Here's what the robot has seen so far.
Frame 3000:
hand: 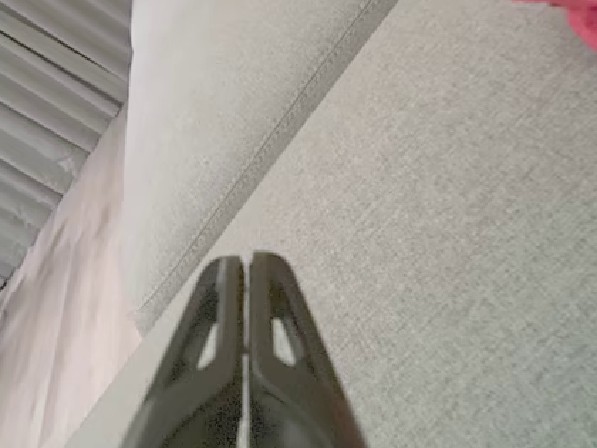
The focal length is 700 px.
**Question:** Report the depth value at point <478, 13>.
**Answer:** 301 mm.

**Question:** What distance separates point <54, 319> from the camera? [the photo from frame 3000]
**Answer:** 2498 mm.

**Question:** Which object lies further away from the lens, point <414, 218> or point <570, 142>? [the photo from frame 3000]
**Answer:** Point <414, 218>.

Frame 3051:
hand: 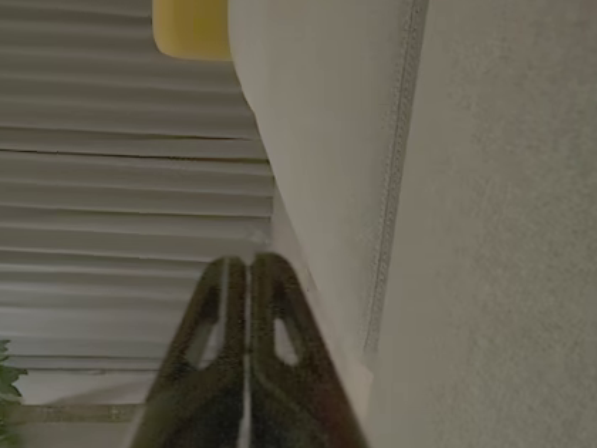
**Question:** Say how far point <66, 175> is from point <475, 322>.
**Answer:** 3760 mm.

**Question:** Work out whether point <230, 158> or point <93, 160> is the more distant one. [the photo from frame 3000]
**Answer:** Point <93, 160>.

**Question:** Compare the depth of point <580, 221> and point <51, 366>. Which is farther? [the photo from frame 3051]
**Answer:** Point <51, 366>.

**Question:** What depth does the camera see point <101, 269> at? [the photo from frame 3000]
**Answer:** 2280 mm.

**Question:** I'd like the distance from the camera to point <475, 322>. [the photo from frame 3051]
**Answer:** 283 mm.

